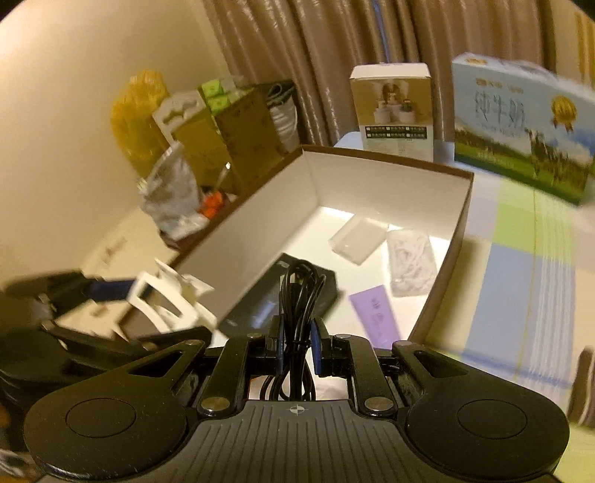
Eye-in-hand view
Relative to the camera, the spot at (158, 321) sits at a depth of 6.6 inches.
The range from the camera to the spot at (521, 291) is 10.2 inches.
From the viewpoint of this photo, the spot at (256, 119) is 44.8 inches away.
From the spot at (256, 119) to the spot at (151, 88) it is 23.4 inches.
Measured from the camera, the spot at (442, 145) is 19.6 inches away.
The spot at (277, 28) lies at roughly 43.8 inches from the camera.
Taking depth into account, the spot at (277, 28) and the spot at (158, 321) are 62.1 inches apart.
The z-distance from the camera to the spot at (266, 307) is 11.7 inches.
